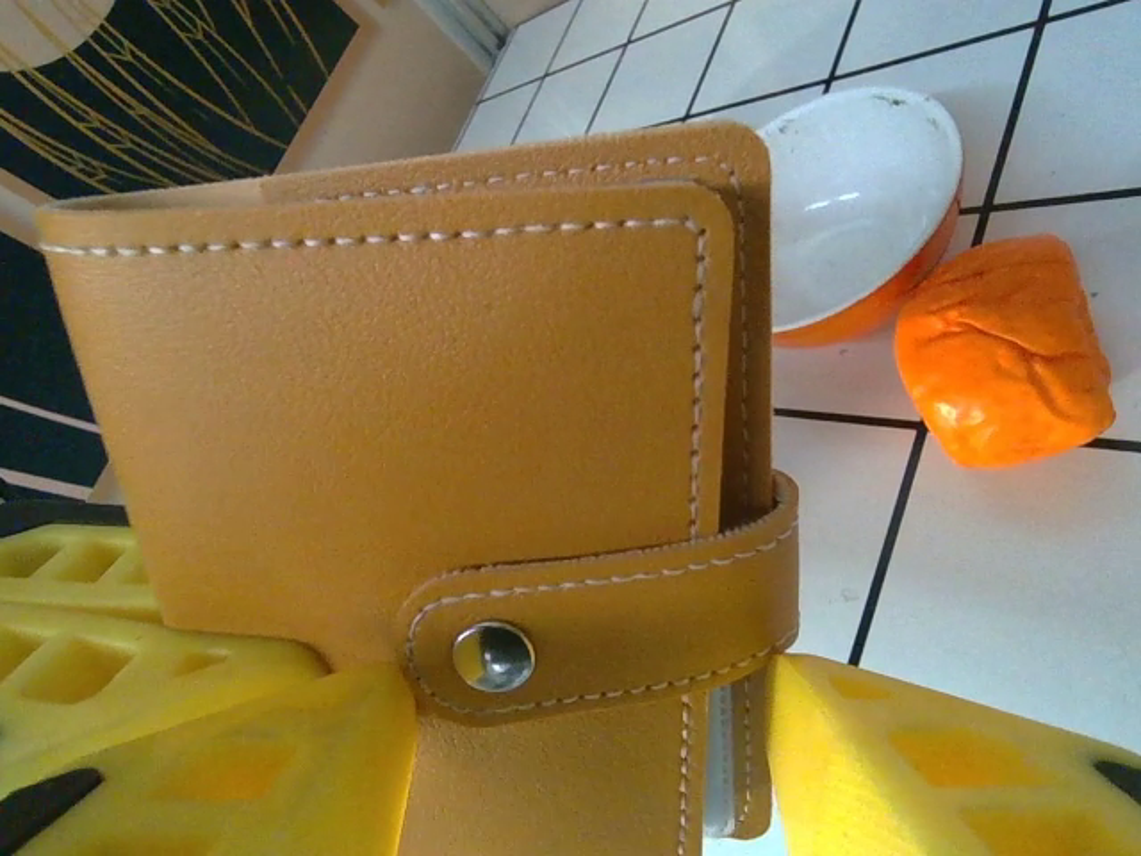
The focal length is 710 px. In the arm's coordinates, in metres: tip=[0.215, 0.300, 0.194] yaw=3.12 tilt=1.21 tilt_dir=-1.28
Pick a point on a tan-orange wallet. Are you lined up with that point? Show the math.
Tan-orange wallet: at (421, 400)
Going straight down, the gripper lands at: (585, 695)
Gap right in the picture ≈ 0.013 m, after correcting for the viewing angle (in raw pixels, the point is left of the landing spot)
Gap up in the picture ≈ 0.018 m
Picture right, in the arm's axes = (cos(yaw), sin(yaw)) = (cos(3.12), sin(3.12)) = (-1.000, 0.022)
Picture up, in the arm's axes = (-sin(yaw), cos(yaw)) = (-0.022, -1.000)
Move = gap right · picture right + gap up · picture up = 0.013 · (-1.000, 0.022) + 0.018 · (-0.022, -1.000) = (-0.013, -0.018) m
Target = tip + move = (0.215, 0.300) + (-0.013, -0.018) = (0.202, 0.282) m
Length of the move = √((-0.013)² + (-0.018)²) = 0.022 m
Lined up (within 0.02 m)? 0.022 ≥ 0.02, so no
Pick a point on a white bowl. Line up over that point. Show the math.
White bowl: at (865, 159)
Going straight down, the gripper lands at: (585, 695)
Gap right in the picture ≈ 0.048 m
Gap up in the picture ≈ 0.240 m
Picture right, in the arm's axes = (cos(yaw), sin(yaw)) = (cos(3.12), sin(3.12)) = (-1.000, 0.022)
Picture up, in the arm's axes = (-sin(yaw), cos(yaw)) = (-0.022, -1.000)
Move = gap right · picture right + gap up · picture up = 0.048 · (-1.000, 0.022) + 0.240 · (-0.022, -1.000) = (-0.053, -0.239) m
Target = tip + move = (0.215, 0.300) + (-0.053, -0.239) = (0.162, 0.061) m
Length of the move = √((-0.053)² + (-0.239)²) = 0.245 m
Already lined up (within 0.02 m)? 0.245 ≥ 0.02, so no
